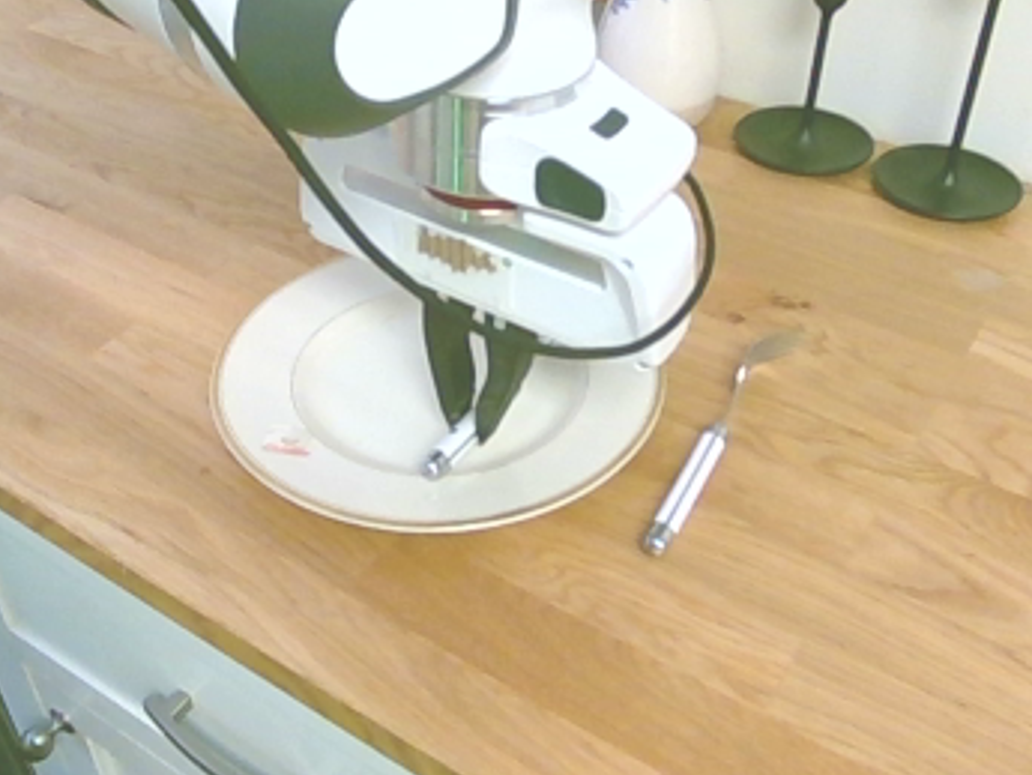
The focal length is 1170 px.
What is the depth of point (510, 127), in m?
0.461
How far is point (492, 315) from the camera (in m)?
0.557
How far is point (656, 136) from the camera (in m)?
0.483
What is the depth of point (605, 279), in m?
0.496
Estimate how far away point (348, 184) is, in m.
0.558
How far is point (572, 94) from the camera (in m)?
0.468
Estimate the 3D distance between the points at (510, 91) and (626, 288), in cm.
9.5
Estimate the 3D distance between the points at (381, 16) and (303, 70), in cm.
3.0
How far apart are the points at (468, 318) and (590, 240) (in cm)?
11.5
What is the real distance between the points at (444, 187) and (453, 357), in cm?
12.7
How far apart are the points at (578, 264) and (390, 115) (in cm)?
13.9
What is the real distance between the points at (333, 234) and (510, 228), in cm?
10.8
